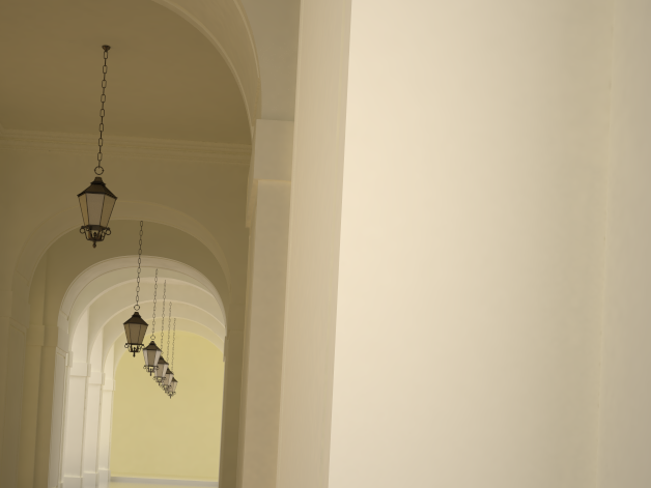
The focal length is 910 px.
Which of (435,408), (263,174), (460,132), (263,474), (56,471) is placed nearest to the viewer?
(435,408)

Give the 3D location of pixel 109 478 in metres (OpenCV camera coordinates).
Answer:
(-8.43, 9.05, 34.11)

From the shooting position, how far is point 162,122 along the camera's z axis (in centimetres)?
1441

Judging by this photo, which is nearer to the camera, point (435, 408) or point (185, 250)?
point (435, 408)

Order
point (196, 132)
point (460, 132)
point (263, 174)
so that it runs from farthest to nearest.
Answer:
point (196, 132) → point (263, 174) → point (460, 132)

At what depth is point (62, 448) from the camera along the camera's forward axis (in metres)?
23.3

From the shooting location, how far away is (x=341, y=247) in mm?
1896

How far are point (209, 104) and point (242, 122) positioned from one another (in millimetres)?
834

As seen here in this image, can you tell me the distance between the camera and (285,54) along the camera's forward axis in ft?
22.3

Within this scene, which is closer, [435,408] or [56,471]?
[435,408]

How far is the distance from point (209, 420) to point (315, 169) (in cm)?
3909

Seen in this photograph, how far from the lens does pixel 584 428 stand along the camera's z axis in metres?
1.88

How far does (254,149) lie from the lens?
6.70 meters

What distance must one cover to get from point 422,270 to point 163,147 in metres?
13.7

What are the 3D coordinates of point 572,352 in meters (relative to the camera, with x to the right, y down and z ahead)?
(0.51, 0.23, 1.91)

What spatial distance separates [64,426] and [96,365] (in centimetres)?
796

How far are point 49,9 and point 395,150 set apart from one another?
9871 millimetres

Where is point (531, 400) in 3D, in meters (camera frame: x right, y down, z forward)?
(0.42, 0.32, 1.88)

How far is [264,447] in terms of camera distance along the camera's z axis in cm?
617

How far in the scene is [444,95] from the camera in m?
1.99

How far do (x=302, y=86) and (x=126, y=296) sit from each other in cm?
2582

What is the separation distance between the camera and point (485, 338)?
1.89 metres

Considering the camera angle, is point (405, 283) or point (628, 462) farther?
point (405, 283)
